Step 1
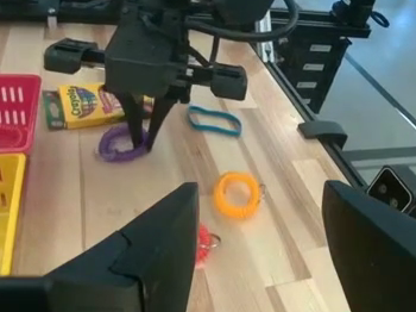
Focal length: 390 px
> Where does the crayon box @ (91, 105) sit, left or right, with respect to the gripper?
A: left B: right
A
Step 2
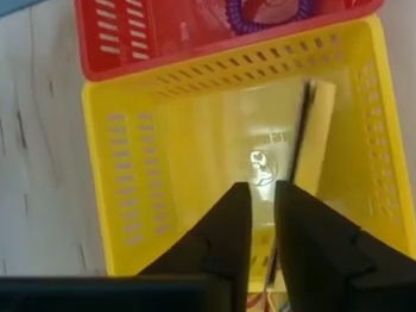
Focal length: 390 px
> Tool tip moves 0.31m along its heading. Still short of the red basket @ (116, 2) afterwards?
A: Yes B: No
B
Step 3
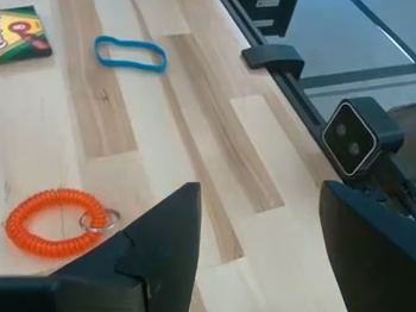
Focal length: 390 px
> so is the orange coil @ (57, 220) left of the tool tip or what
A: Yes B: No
A
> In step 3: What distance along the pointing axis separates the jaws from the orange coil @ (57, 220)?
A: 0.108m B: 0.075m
A
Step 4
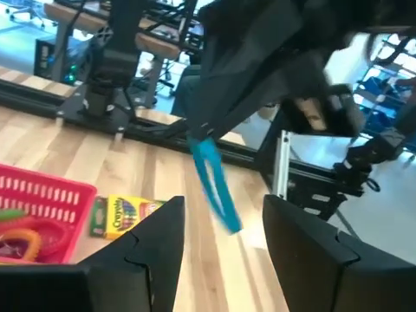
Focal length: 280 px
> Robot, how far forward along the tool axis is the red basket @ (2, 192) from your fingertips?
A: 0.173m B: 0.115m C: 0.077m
A
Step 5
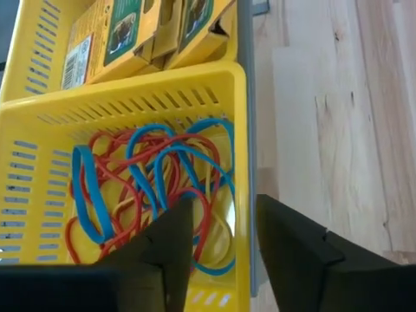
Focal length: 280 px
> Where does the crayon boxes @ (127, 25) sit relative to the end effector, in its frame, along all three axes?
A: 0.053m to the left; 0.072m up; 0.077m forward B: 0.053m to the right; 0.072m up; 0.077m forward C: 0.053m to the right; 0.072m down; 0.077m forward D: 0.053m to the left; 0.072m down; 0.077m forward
A
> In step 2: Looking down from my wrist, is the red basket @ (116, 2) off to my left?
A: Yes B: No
A
